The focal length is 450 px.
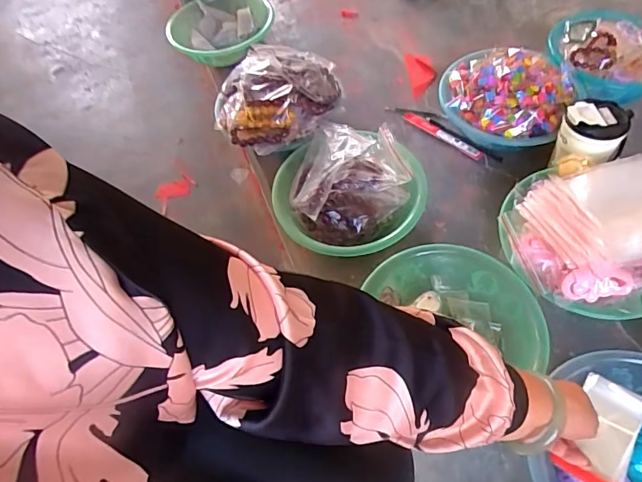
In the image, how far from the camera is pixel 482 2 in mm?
1056

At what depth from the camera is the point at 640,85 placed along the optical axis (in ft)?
2.539

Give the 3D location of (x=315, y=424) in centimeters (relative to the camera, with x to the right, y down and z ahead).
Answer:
(-0.4, 12.0, 29.8)

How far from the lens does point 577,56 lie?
2.585 ft

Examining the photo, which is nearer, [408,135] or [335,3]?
[408,135]

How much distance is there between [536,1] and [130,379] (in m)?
1.181

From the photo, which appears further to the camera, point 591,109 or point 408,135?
point 408,135

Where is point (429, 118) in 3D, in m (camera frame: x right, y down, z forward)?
(0.211, -0.238, 0.865)

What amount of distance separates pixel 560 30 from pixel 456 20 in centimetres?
23.1

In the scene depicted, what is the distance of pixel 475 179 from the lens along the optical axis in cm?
78.6

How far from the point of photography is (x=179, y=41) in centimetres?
102.5

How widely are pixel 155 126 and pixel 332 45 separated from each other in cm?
61.0

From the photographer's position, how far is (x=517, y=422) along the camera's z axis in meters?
0.386

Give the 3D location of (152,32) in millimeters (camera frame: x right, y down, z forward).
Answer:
(-569, -703, 1518)

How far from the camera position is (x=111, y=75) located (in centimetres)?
140.2

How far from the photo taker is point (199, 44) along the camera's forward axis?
104.7cm

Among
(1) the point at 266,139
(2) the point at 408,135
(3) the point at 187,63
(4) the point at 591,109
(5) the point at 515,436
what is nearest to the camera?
(5) the point at 515,436

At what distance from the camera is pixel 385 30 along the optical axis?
40.91 inches

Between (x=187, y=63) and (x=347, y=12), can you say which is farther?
(x=187, y=63)

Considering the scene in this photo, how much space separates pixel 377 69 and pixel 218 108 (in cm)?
36.2

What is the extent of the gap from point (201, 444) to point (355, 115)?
0.688 meters

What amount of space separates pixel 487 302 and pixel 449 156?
11.95 inches

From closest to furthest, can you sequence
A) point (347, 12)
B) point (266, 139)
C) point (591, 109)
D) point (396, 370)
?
point (396, 370), point (591, 109), point (266, 139), point (347, 12)
